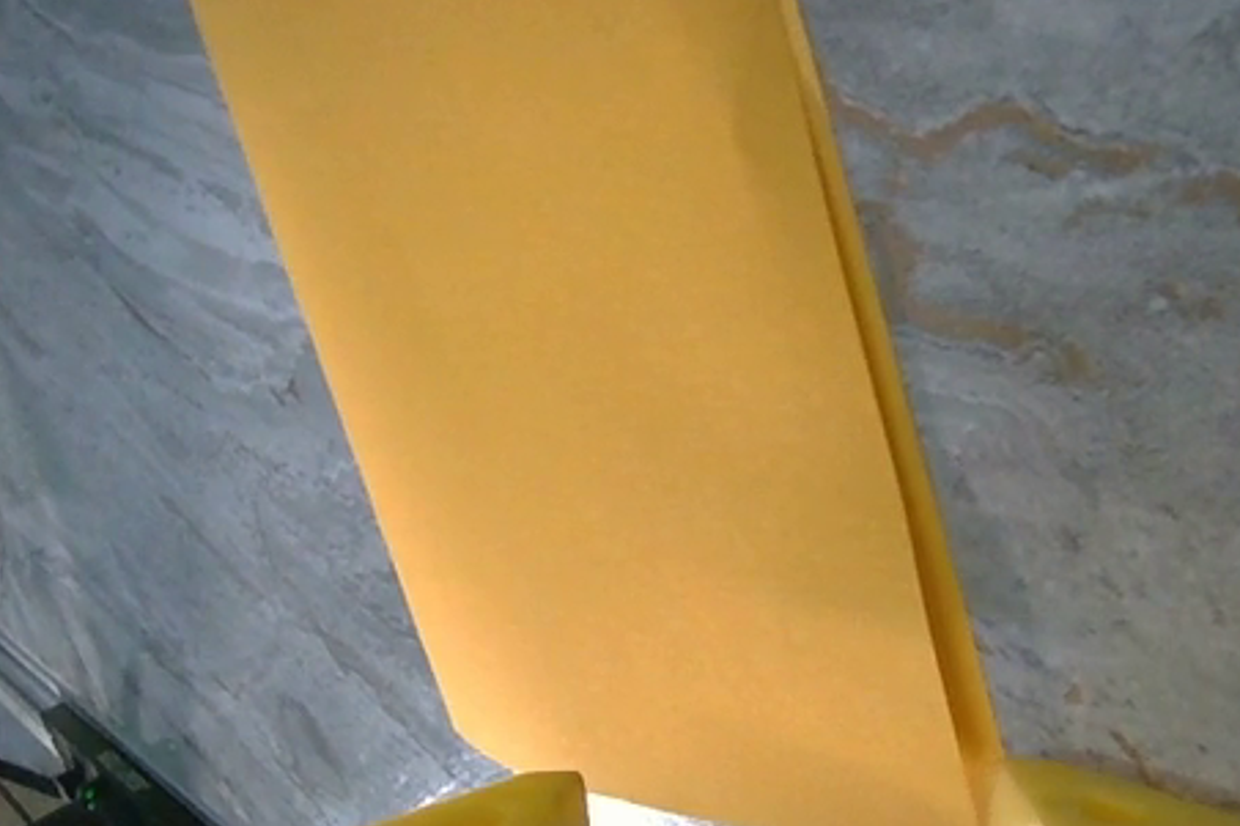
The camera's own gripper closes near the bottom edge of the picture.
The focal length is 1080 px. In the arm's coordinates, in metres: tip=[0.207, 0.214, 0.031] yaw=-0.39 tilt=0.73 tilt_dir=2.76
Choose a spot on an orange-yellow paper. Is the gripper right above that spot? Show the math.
Orange-yellow paper: pixel (492, 4)
Spot straight below the gripper: (916, 703)
Offset right in the picture: about -0.051 m
Offset up in the picture: about 0.063 m
Picture right, in the arm's axes = (cos(yaw), sin(yaw)) = (cos(-0.39), sin(-0.39)) = (0.925, -0.380)
Picture up, in the arm's axes = (-sin(yaw), cos(yaw)) = (0.380, 0.925)
Move = offset right * picture right + offset up * picture up = -0.051 * (0.925, -0.380) + 0.063 * (0.380, 0.925) = (-0.023, 0.078) m
Goal = tip + move = (0.207, 0.214) + (-0.023, 0.078) = (0.184, 0.292) m
Distance to move = sqrt((-0.023)^2 + 0.078^2) = 0.081 m
Lined up (within 0.02 m)? 0.081 >= 0.02, so no
